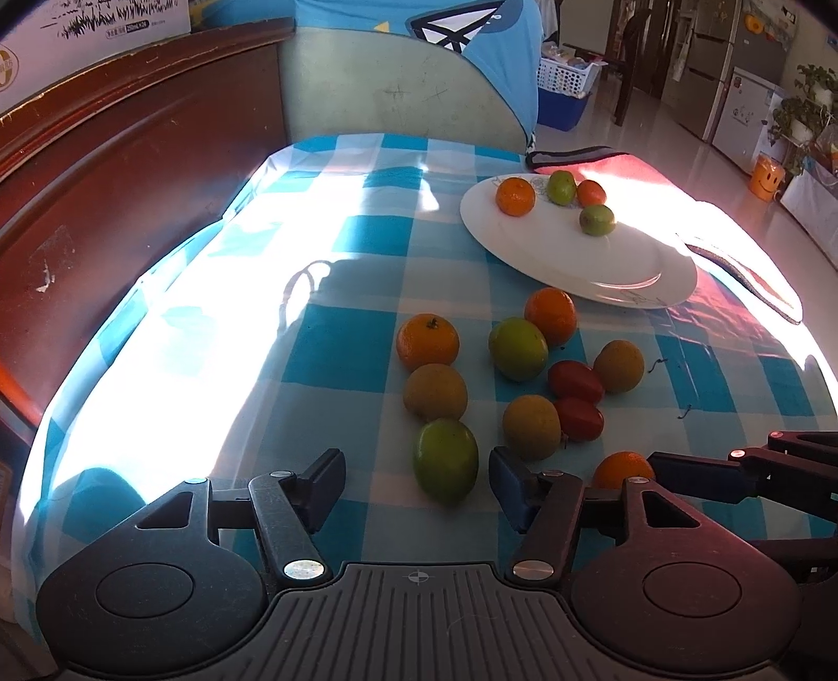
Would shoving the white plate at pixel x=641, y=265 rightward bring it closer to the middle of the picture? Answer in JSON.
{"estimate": "no"}

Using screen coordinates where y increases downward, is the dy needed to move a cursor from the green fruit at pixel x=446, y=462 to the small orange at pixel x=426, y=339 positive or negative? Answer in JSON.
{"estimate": "negative"}

